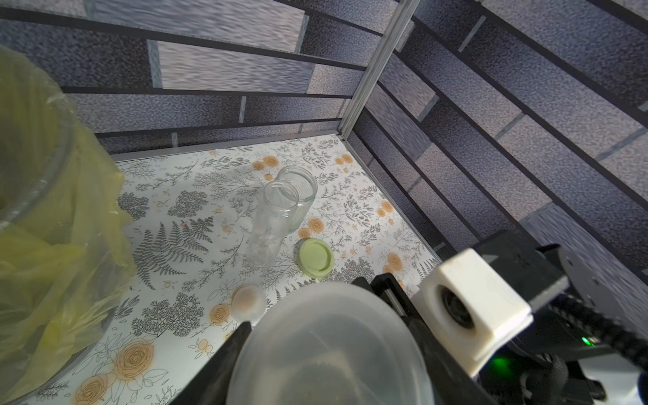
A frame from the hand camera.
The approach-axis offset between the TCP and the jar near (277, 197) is 22.6 cm.
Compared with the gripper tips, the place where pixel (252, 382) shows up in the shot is lower.
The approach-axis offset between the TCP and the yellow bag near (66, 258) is 5.0 cm.
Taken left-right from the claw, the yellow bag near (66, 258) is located 16.4 cm left.
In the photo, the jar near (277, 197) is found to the left of the gripper.
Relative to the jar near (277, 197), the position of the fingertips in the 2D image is lower.
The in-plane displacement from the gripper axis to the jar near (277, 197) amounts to 7.0 cm left and 5.3 cm down.
